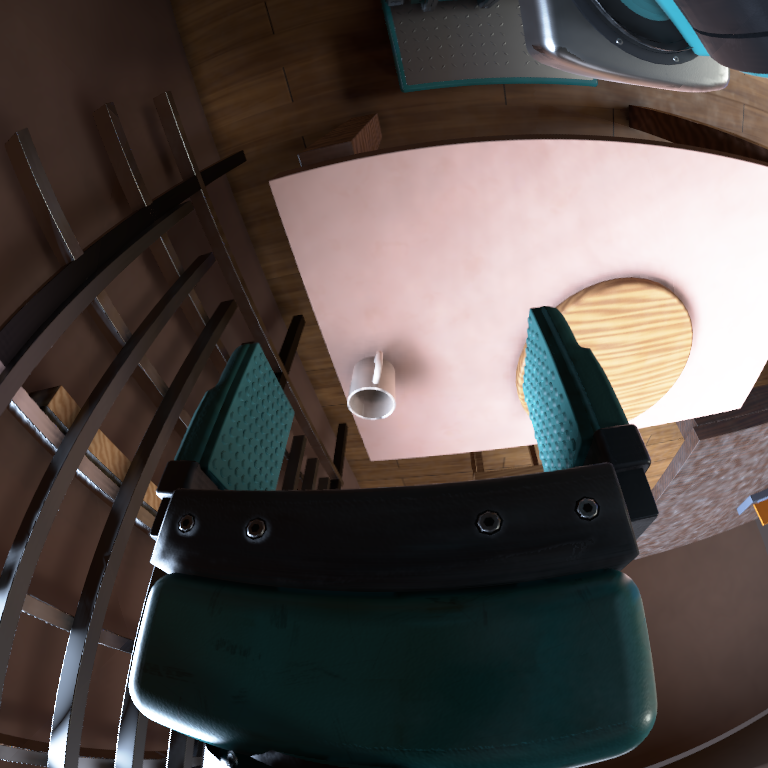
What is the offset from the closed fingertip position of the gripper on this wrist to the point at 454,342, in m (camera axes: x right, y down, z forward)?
(0.114, -0.064, 0.493)

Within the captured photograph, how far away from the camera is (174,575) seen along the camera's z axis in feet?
0.20

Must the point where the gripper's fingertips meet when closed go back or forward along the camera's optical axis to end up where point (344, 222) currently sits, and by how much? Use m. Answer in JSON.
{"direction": "forward", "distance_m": 0.351}

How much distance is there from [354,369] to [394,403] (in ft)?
0.32

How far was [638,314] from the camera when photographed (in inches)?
20.37

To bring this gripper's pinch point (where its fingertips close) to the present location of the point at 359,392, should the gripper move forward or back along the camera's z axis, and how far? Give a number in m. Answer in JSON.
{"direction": "forward", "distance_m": 0.542}

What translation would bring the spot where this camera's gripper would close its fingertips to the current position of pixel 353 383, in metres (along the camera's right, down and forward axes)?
(-0.055, 0.005, 0.489)

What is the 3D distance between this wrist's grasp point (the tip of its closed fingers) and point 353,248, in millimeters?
426

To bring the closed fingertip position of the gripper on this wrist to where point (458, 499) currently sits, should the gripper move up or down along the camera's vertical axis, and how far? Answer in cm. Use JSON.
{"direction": "down", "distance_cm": 2.7}

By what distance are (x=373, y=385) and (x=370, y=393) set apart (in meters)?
0.09

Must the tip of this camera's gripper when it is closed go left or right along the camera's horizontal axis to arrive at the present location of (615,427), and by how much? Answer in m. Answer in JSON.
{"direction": "right", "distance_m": 0.046}

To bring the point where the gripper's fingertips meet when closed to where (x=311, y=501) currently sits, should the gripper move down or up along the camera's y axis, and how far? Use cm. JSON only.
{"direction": "down", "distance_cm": 2.9}

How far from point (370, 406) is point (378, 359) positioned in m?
0.11

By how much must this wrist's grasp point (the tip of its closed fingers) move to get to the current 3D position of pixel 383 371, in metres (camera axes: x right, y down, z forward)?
(-0.005, -0.015, 0.496)

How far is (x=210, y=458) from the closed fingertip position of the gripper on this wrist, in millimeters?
70

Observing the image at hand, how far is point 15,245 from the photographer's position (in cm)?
36.1

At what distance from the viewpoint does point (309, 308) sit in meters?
1.44

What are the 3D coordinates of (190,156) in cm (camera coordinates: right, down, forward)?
(-45.5, -53.5, 69.0)

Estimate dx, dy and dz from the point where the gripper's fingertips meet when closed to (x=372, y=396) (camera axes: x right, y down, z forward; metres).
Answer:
(-0.025, 0.029, 0.550)

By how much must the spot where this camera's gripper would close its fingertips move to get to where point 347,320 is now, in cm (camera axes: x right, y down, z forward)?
(-6.4, -9.6, 46.9)
